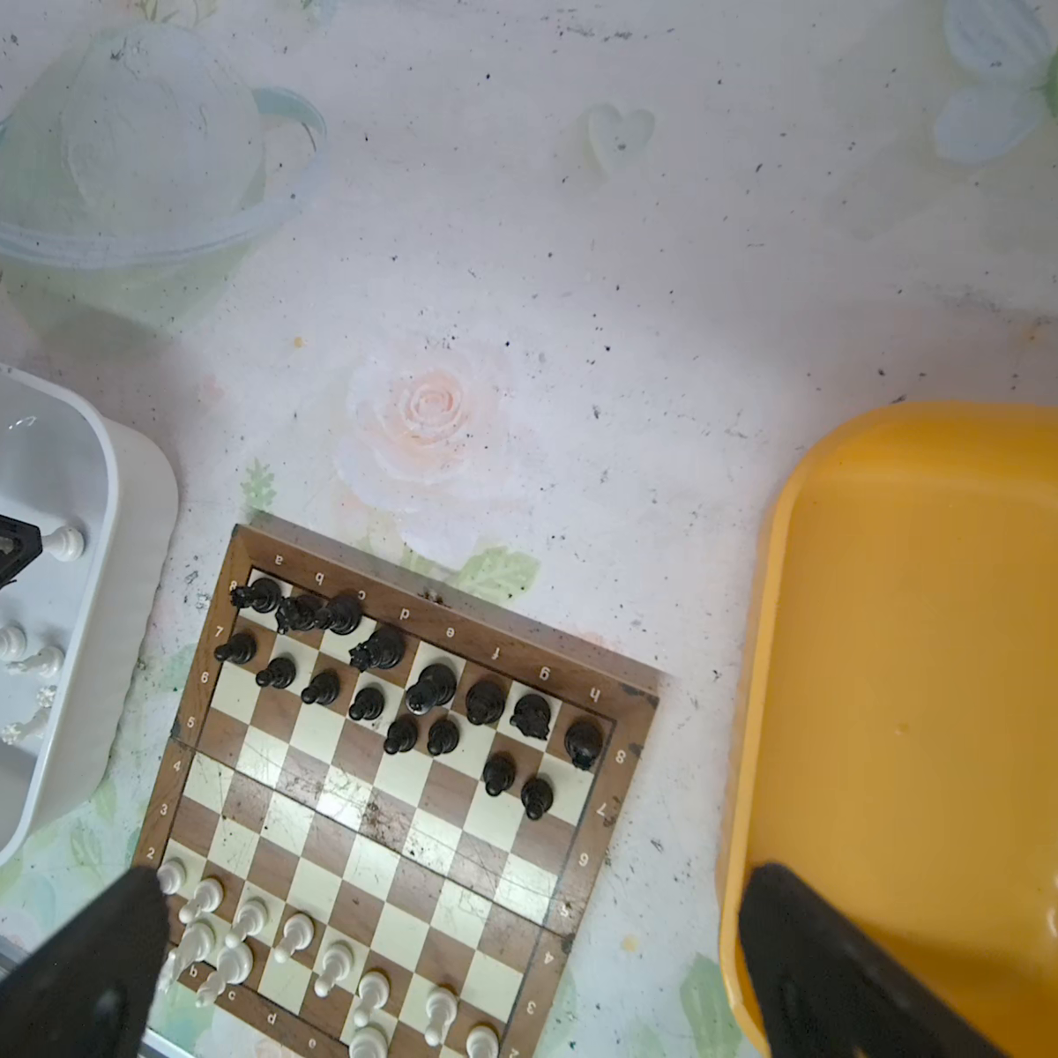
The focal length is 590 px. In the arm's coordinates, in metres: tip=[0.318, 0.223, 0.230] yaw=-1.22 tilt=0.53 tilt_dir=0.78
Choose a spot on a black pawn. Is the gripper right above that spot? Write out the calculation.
Black pawn: at (538, 791)
Spot straight below the gripper: (546, 673)
Gap right in the picture ≈ -0.004 m
Gap up in the picture ≈ -0.052 m
Picture right, in the arm's axes = (cos(yaw), sin(yaw)) = (cos(-1.22), sin(-1.22)) = (0.344, -0.939)
Picture up, in the arm's axes = (-sin(yaw), cos(yaw)) = (0.939, 0.344)
Move = gap right × picture right + gap up × picture up = -0.004 × (0.344, -0.939) + (-0.052) × (0.939, 0.344) = (-0.050, -0.014) m
Target = tip + move = (0.318, 0.223) + (-0.050, -0.014) = (0.268, 0.209) m
Length of the move = √((-0.050)² + (-0.014)²) = 0.052 m
Lined up (within 0.02 m)? 0.052 ≥ 0.02, so no
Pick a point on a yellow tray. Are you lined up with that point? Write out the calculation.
Yellow tray: at (1026, 674)
Spot straight below the gripper: (546, 673)
Gap right in the picture ≈ 0.207 m
Gap up in the picture ≈ 0.005 m
Picture right, in the arm's axes = (cos(yaw), sin(yaw)) = (cos(-1.22), sin(-1.22)) = (0.344, -0.939)
Picture up, in the arm's axes = (-sin(yaw), cos(yaw)) = (0.939, 0.344)
Move = gap right × picture right + gap up × picture up = 0.207 × (0.344, -0.939) + 0.005 × (0.939, 0.344) = (0.076, -0.193) m
Target = tip + move = (0.318, 0.223) + (0.076, -0.193) = (0.394, 0.030) m
Length of the move = √(0.076² + (-0.193)²) = 0.207 m
Lined up (within 0.02 m)? 0.207 ≥ 0.02, so no
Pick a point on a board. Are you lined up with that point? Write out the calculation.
Board: at (344, 831)
Spot straight below the gripper: (546, 673)
Gap right in the picture ≈ -0.107 m
Gap up in the picture ≈ -0.081 m
Picture right, in the arm's axes = (cos(yaw), sin(yaw)) = (cos(-1.22), sin(-1.22)) = (0.344, -0.939)
Picture up, in the arm's axes = (-sin(yaw), cos(yaw)) = (0.939, 0.344)
Move = gap right × picture right + gap up × picture up = -0.107 × (0.344, -0.939) + (-0.081) × (0.939, 0.344) = (-0.113, 0.073) m
Target = tip + move = (0.318, 0.223) + (-0.113, 0.073) = (0.205, 0.296) m
Length of the move = √((-0.113)² + 0.073²) = 0.135 m
Lined up (within 0.02 m)? 0.135 ≥ 0.02, so no
